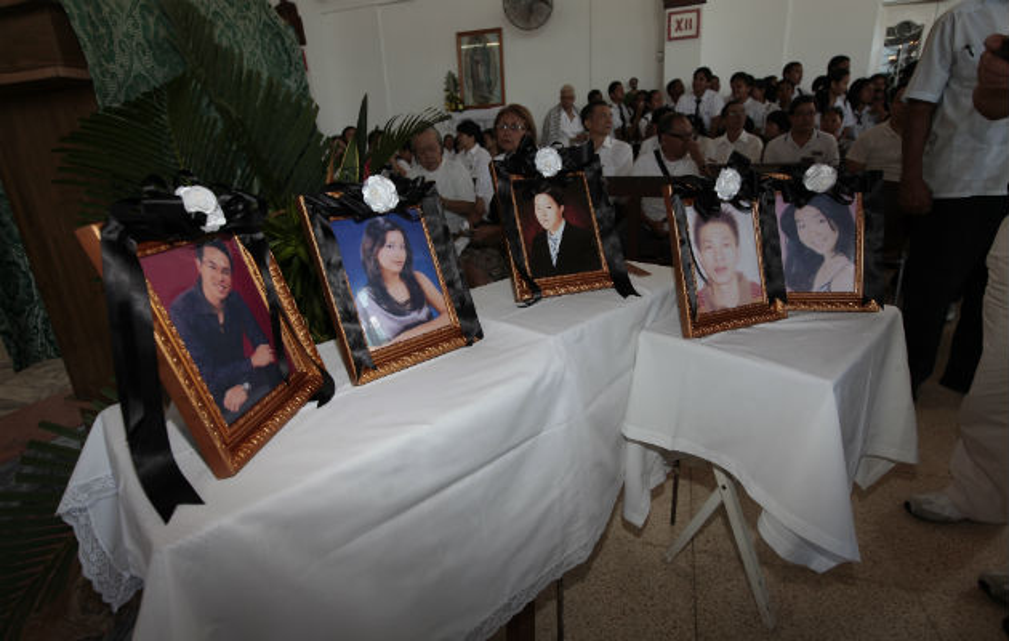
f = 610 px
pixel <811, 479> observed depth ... 0.950 m
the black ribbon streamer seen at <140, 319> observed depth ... 0.670 m
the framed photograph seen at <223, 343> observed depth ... 0.759 m
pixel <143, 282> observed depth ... 0.675 m
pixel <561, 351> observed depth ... 1.022 m
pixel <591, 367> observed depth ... 1.077 m
